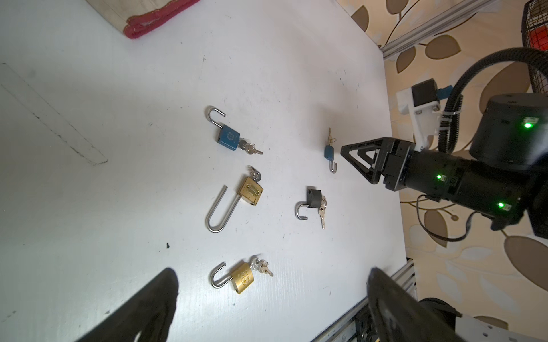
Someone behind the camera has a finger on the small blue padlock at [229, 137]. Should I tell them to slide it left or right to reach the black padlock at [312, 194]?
right
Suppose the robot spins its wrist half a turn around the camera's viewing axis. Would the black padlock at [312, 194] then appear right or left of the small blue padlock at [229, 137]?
left
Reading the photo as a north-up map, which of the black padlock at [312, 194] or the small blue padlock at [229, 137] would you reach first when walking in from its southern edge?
the black padlock
